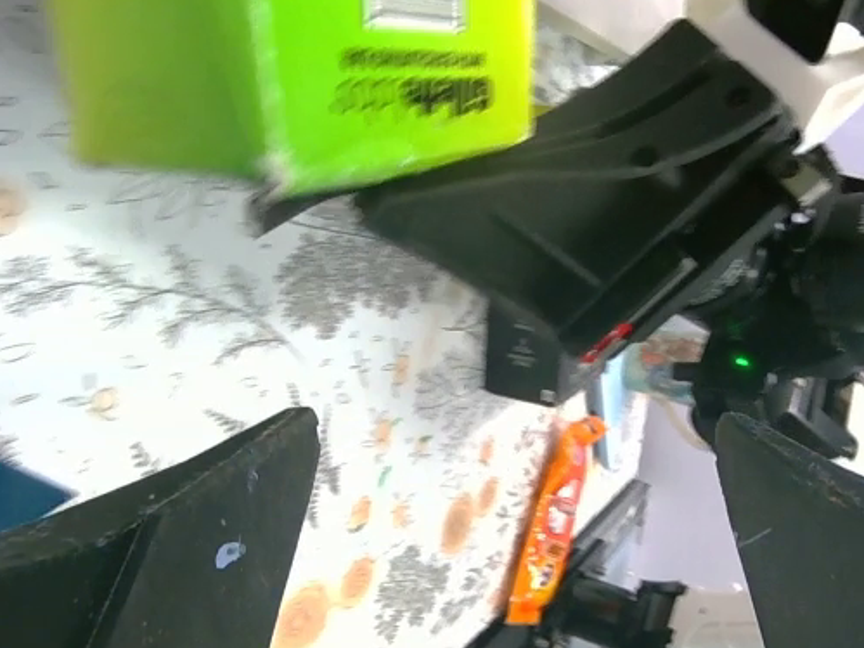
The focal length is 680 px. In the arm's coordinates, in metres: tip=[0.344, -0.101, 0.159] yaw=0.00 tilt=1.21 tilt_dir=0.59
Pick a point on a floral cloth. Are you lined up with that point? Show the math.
Floral cloth: pixel (148, 330)
Going straight down, the gripper lands at: (93, 339)
Offset right in the image ≈ 0.018 m
Offset up in the image ≈ -0.002 m
Image right, in the arm's axes = (cos(yaw), sin(yaw)) = (cos(0.00), sin(0.00)) = (1.000, 0.000)
Image up, in the arm's axes = (-sin(yaw), cos(yaw)) = (0.000, 1.000)
Move = offset right · image right + offset up · image up = 0.018 · (1.000, 0.000) + (-0.002) · (0.000, 1.000) = (0.018, -0.002) m
Goal = tip + move = (0.344, -0.101) + (0.018, -0.002) = (0.362, -0.103) m
Distance to move = √(0.018² + (-0.002)²) = 0.018 m
Lined up (within 0.02 m)? 0.018 < 0.02, so yes
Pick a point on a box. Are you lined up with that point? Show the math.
Box: pixel (302, 56)
Going straight down, the gripper lands at: (93, 339)
Offset right in the image ≈ -0.027 m, ignoring height (the point only appears right of the landing spot because of the viewpoint)
Offset up in the image ≈ 0.075 m
Image right, in the arm's axes = (cos(yaw), sin(yaw)) = (cos(0.00), sin(0.00)) = (1.000, 0.000)
Image up, in the arm's axes = (-sin(yaw), cos(yaw)) = (0.000, 1.000)
Move = offset right · image right + offset up · image up = -0.027 · (1.000, 0.000) + 0.075 · (0.000, 1.000) = (-0.027, 0.075) m
Goal = tip + move = (0.344, -0.101) + (-0.027, 0.075) = (0.317, -0.026) m
Distance to move = √((-0.027)² + 0.075²) = 0.080 m
Lined up (within 0.02 m)? 0.080 ≥ 0.02, so no
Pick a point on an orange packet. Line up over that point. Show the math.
Orange packet: pixel (548, 541)
Going straight down, the gripper lands at: (93, 339)
Offset right in the image ≈ 0.326 m
Offset up in the image ≈ -0.273 m
Image right, in the arm's axes = (cos(yaw), sin(yaw)) = (cos(0.00), sin(0.00)) = (1.000, 0.000)
Image up, in the arm's axes = (-sin(yaw), cos(yaw)) = (0.000, 1.000)
Move = offset right · image right + offset up · image up = 0.326 · (1.000, 0.000) + (-0.273) · (0.000, 1.000) = (0.326, -0.273) m
Goal = tip + move = (0.344, -0.101) + (0.326, -0.273) = (0.670, -0.374) m
Distance to move = √(0.326² + (-0.273)²) = 0.425 m
Lined up to begin with (within 0.02 m)? 0.425 ≥ 0.02, so no
